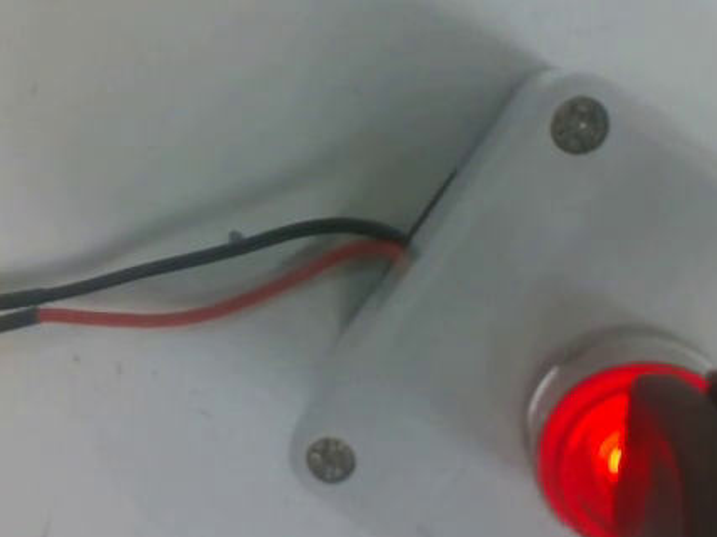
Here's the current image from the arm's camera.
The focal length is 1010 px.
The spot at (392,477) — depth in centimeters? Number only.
14.4
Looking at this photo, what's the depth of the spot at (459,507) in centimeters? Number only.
14.4
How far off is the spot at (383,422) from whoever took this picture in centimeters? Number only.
14.2
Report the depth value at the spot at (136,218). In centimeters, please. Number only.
21.0
